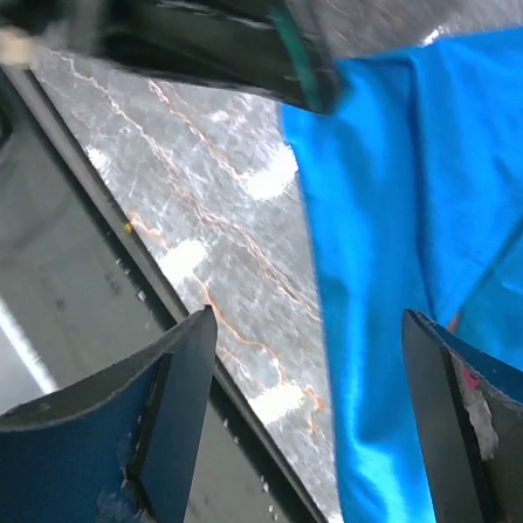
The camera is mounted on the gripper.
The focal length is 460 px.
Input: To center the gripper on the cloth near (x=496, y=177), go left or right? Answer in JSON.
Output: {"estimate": "right"}
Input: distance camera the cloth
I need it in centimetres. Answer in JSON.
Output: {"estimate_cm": 17.0}
